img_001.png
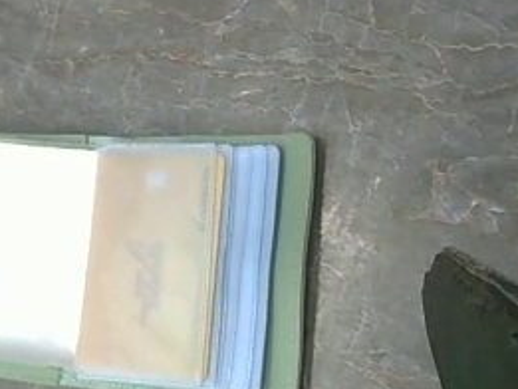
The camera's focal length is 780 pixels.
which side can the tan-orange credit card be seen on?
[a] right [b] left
[b] left

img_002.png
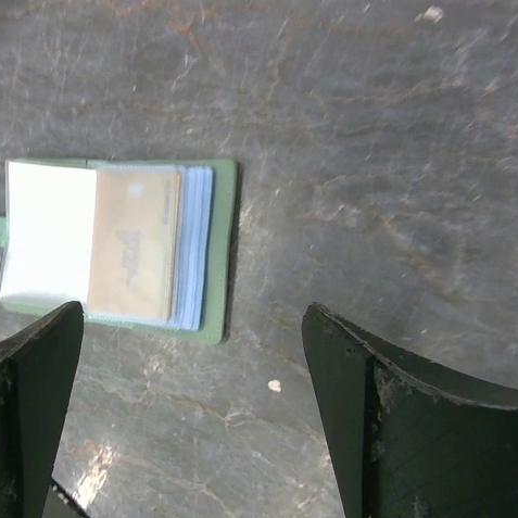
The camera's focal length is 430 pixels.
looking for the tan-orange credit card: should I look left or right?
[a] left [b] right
[a] left

